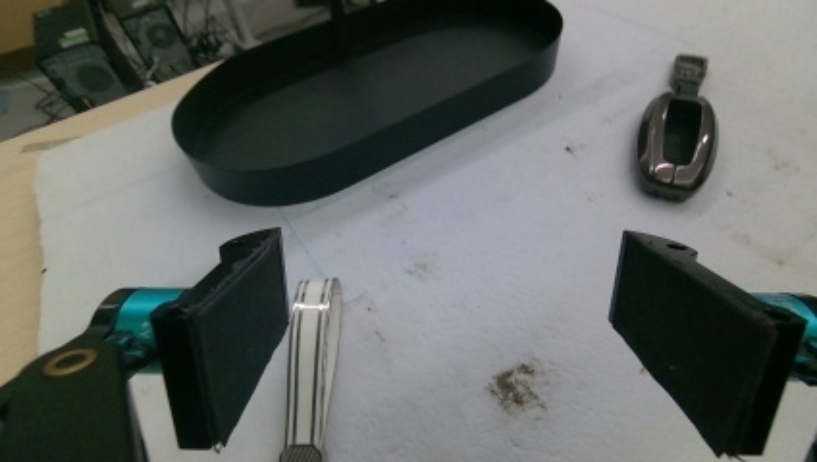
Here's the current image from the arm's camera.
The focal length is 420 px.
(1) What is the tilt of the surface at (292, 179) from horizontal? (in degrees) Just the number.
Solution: 89
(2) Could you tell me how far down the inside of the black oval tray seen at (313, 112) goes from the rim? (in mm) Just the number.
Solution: 28
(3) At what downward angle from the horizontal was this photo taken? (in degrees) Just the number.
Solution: 50
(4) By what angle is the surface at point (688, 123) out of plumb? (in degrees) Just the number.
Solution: 89
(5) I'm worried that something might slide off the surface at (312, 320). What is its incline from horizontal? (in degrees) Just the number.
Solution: 6
